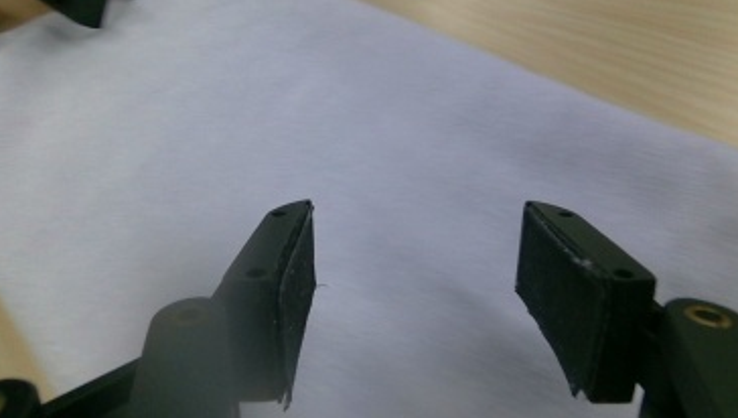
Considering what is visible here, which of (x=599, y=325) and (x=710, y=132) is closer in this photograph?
(x=599, y=325)

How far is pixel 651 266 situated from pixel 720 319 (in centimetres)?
9.5

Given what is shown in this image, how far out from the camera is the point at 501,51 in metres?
0.214

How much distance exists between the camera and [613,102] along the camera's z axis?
0.187m

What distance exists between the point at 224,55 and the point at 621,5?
0.211 metres

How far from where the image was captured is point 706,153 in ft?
0.548

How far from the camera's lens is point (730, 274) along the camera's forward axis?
14.1cm

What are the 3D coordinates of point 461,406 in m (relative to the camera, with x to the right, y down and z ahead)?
(0.028, 0.060, 0.133)

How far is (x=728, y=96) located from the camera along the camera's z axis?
18.0 cm

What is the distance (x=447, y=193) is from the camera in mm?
174

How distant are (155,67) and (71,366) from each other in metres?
0.161

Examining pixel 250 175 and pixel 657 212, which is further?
pixel 250 175

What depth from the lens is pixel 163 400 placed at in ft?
0.165

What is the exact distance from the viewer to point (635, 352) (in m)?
0.070

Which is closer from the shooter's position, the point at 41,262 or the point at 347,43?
the point at 41,262

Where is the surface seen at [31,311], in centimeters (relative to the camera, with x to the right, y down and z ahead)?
(-13.1, 4.0, 17.2)

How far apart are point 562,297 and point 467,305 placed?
6.9 cm
